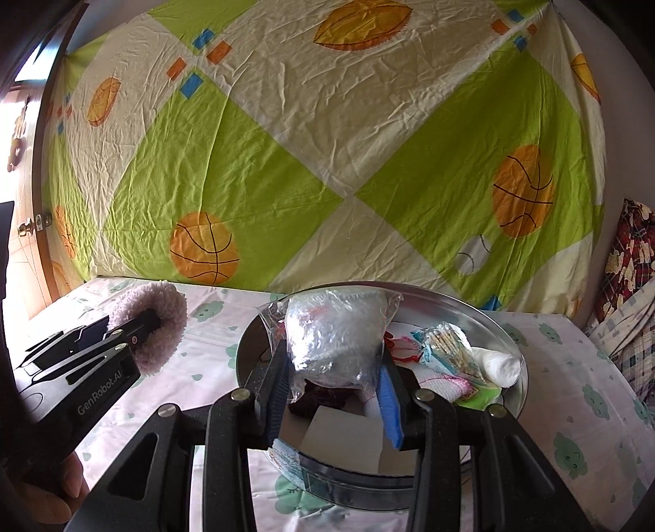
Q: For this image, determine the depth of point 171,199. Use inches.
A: ~13.9 in
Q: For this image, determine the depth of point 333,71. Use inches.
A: ~10.2 in
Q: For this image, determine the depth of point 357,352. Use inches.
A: ~3.9 in
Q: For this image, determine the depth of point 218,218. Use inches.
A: ~14.4 in
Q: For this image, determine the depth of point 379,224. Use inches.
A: ~14.7 in
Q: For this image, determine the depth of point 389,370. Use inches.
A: ~3.6 in
